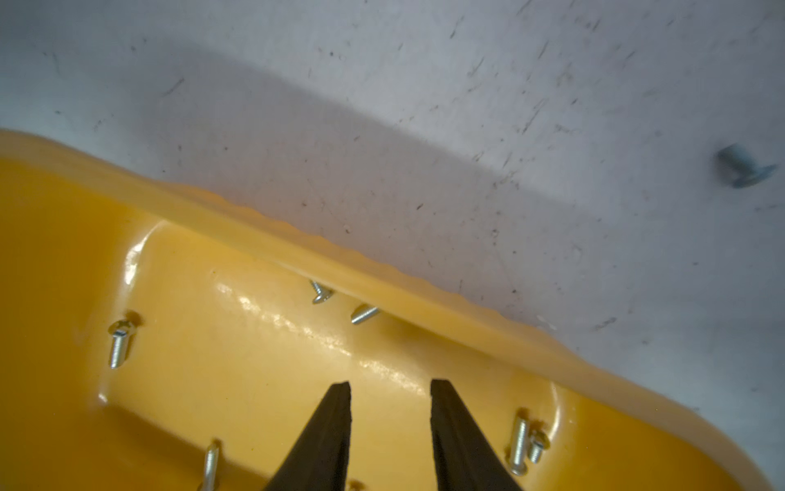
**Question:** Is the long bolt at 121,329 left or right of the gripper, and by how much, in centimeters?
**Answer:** Roughly 12.9 cm left.

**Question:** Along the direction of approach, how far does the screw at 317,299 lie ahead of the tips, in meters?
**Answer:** 0.041 m in the pointing direction.

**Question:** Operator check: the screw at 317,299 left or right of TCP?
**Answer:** From what I can see, left.

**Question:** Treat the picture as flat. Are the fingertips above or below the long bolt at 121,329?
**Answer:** In the picture, the fingertips are below the long bolt at 121,329.

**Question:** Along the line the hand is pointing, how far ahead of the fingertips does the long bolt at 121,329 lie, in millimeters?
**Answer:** About 37 mm, forward only.

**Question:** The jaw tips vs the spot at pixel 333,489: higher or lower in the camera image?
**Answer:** In the camera image, the jaw tips appear higher than the spot at pixel 333,489.

